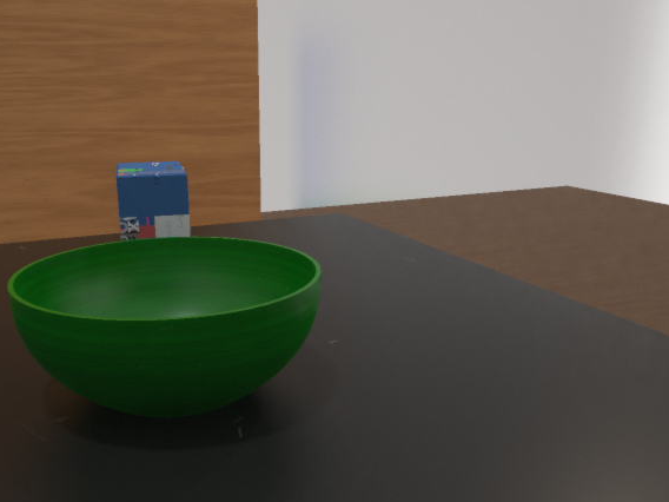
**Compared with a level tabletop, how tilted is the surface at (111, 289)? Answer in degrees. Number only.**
69

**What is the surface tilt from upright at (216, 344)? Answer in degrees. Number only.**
7

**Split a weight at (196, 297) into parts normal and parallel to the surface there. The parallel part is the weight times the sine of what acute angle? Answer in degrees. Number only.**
59

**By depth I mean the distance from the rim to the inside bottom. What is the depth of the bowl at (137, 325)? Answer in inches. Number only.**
1.5

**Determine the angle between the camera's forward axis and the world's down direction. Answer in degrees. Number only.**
76

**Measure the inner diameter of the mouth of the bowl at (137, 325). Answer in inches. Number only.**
4.2

